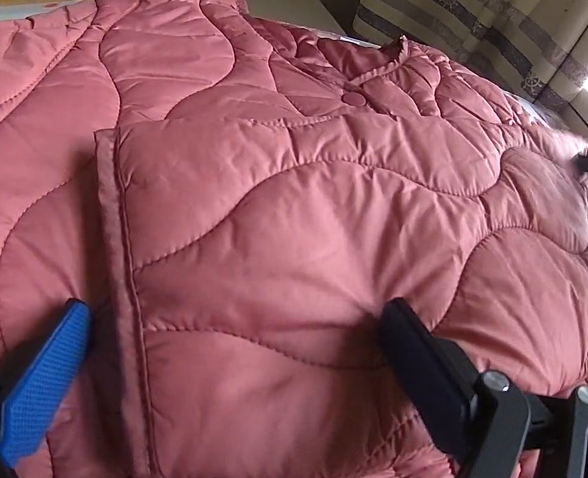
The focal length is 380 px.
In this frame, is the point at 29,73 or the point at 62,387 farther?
the point at 29,73

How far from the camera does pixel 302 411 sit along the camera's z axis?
98mm

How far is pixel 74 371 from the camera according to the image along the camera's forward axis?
0.087 m

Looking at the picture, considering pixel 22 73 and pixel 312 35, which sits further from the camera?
pixel 312 35

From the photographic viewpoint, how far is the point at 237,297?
105 millimetres

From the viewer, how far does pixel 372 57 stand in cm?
27.0

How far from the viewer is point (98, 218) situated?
115mm

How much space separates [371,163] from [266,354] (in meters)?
0.088

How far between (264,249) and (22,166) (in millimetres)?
96

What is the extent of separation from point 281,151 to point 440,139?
0.095 metres

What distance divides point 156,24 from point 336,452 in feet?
0.771

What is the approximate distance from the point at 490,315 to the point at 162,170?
0.136 m

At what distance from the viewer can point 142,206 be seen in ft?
0.361

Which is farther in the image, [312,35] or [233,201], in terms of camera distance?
[312,35]

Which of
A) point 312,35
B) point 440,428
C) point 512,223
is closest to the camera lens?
point 440,428

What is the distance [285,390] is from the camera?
0.328ft

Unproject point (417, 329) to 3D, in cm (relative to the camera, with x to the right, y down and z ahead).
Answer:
(3.5, 2.6, 10.0)

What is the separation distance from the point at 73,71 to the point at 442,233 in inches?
7.25

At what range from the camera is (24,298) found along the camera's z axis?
89mm

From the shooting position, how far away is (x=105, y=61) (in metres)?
0.160

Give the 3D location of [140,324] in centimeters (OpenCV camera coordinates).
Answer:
(-4.2, 2.5, 9.7)

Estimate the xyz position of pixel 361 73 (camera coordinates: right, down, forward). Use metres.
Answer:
(0.051, -0.116, 0.248)

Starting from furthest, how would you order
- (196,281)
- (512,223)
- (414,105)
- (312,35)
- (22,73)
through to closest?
(312,35)
(414,105)
(512,223)
(22,73)
(196,281)
